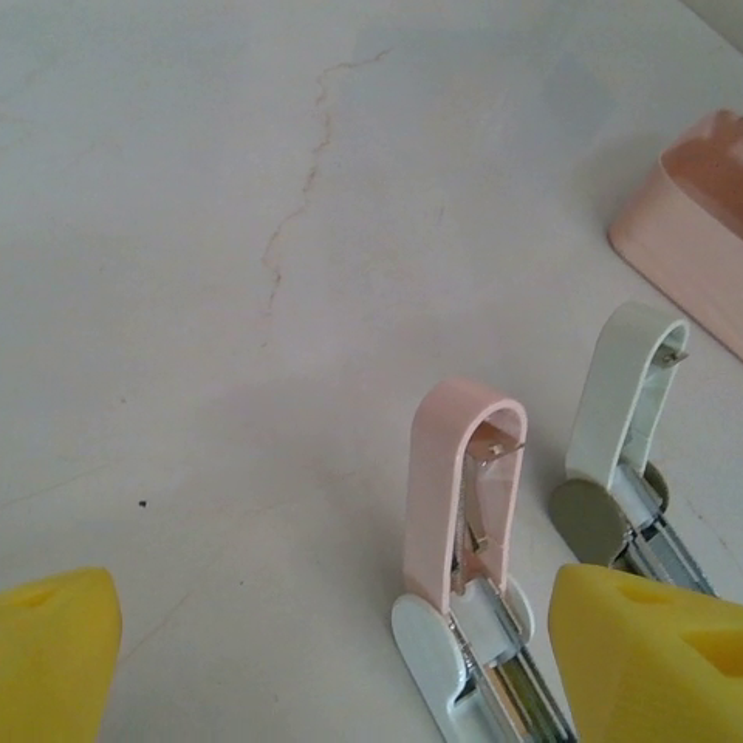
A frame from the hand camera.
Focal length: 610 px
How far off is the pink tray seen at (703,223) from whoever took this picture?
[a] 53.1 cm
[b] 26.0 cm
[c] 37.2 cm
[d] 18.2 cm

b

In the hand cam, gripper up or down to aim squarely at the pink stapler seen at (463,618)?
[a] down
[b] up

a

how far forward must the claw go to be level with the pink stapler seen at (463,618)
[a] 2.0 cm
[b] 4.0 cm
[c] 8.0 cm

b

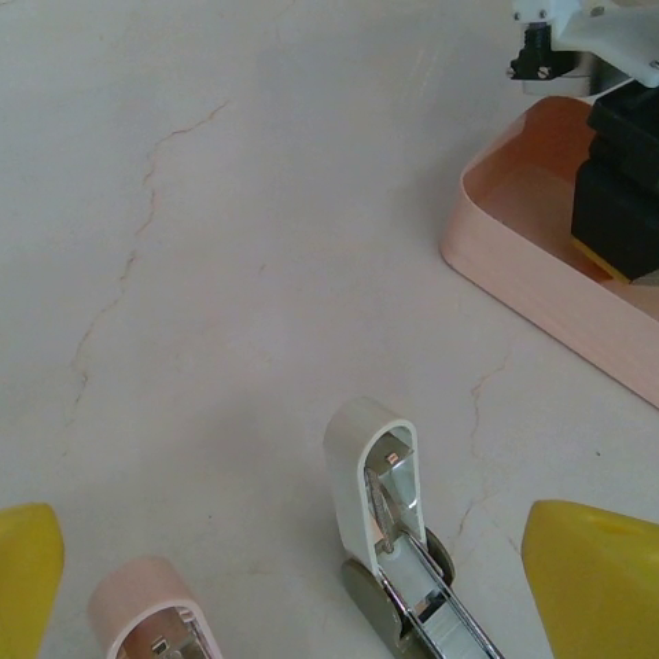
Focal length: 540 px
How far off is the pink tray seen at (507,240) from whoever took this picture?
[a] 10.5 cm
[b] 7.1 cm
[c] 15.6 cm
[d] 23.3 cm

d

